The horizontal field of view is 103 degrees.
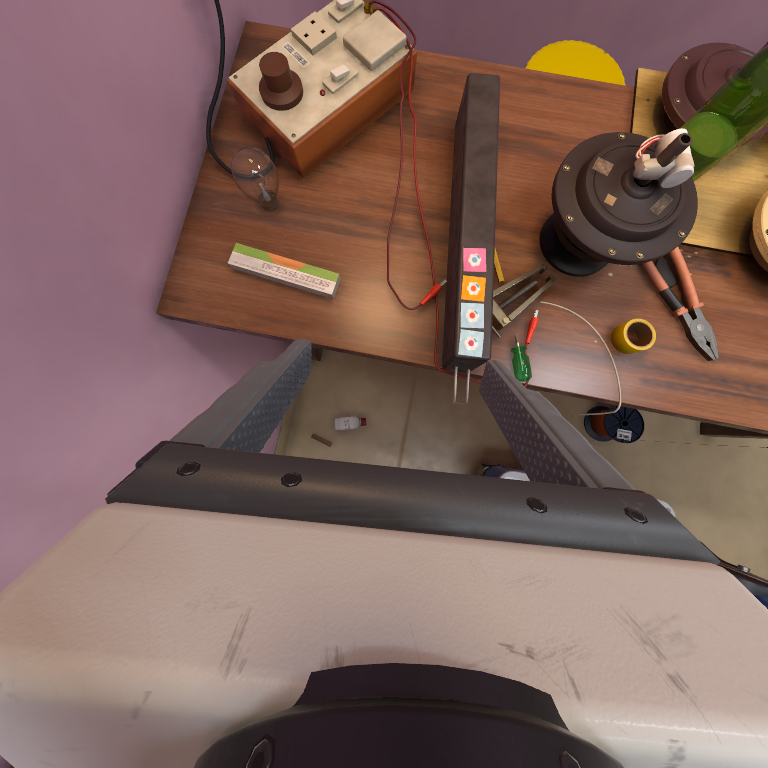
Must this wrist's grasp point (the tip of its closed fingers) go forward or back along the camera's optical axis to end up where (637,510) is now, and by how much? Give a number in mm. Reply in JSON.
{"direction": "back", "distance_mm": 134}

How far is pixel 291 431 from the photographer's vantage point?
3.912 ft

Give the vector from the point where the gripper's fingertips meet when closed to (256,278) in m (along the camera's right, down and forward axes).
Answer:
(-0.200, -0.146, 0.245)

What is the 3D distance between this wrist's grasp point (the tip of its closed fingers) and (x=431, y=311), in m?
0.265

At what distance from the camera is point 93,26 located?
0.303 m

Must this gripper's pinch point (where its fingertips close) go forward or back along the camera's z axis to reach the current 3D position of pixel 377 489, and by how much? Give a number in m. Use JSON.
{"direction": "back", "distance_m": 0.137}

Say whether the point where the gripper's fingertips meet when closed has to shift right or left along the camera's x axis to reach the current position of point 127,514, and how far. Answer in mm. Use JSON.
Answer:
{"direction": "left", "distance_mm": 58}

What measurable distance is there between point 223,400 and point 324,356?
44.63 inches

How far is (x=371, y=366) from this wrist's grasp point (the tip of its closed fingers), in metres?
1.024

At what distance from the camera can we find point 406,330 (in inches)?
17.44

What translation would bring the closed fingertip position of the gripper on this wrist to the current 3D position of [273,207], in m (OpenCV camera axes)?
(-0.178, -0.257, 0.253)

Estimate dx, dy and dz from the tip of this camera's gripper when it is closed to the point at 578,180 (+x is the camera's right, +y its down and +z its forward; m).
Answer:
(0.227, -0.235, 0.159)

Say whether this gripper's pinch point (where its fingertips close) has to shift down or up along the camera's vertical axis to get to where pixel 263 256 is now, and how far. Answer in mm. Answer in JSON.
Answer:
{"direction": "up", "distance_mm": 174}

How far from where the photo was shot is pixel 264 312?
1.461ft

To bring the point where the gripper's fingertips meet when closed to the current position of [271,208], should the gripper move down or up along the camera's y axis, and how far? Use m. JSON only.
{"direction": "up", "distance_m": 0.256}

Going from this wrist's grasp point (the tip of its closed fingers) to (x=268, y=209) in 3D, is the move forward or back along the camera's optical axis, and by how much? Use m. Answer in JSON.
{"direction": "forward", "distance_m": 0.254}

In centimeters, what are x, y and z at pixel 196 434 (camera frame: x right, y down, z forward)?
(-6.1, 1.6, 9.9)
